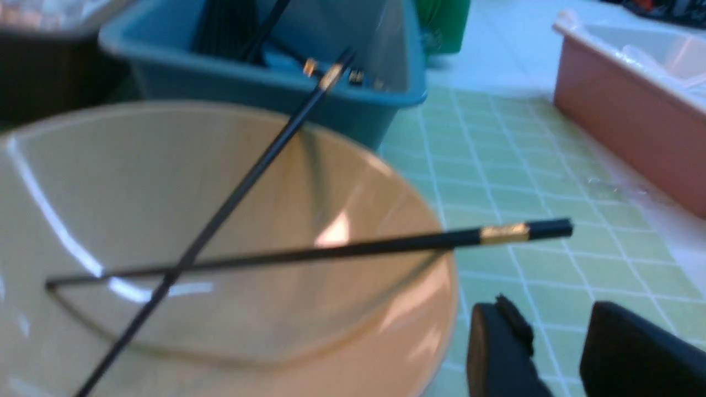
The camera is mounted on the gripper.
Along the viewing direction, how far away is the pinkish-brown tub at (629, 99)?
44.6 cm.
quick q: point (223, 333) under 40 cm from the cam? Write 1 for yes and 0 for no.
1
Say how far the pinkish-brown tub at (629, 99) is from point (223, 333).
39.4 cm.
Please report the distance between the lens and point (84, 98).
36.8 cm.
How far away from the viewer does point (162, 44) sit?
37.8 cm.
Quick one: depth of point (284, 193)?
28.3 cm.
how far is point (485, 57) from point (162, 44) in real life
42.5 cm.
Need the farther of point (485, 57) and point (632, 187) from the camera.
Point (485, 57).
